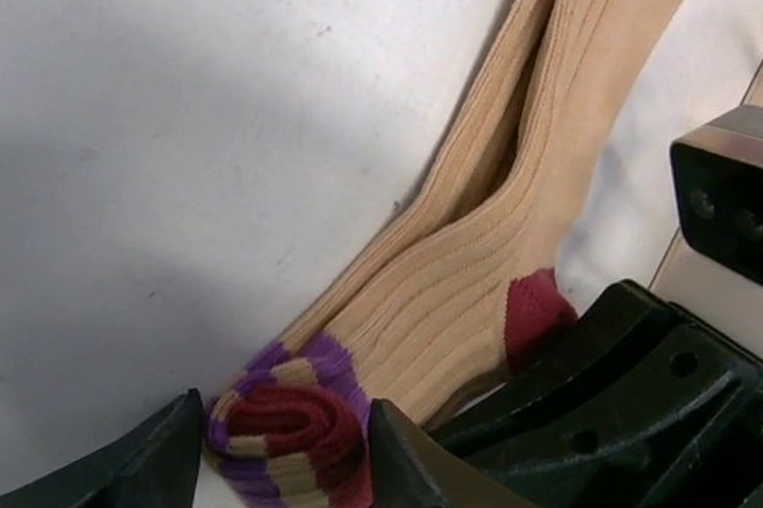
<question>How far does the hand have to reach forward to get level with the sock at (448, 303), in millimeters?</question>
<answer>About 46 millimeters, forward only.</answer>
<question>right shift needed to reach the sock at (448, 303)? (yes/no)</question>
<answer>Yes.</answer>
